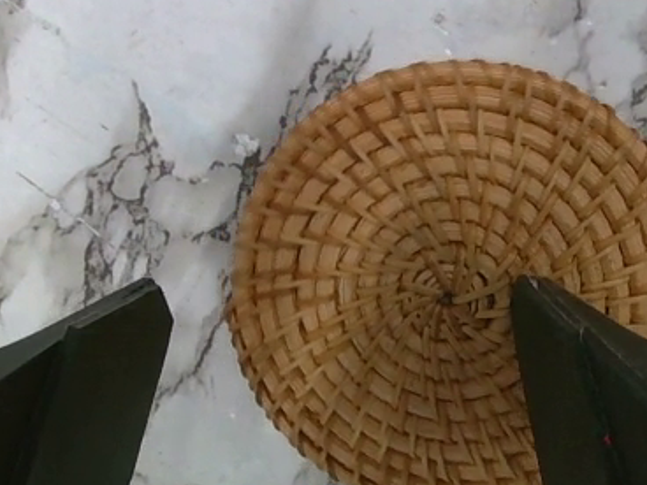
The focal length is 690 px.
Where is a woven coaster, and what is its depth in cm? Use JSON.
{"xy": [449, 180], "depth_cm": 15.1}
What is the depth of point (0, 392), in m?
0.085
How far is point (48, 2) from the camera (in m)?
0.168
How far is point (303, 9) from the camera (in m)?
0.158
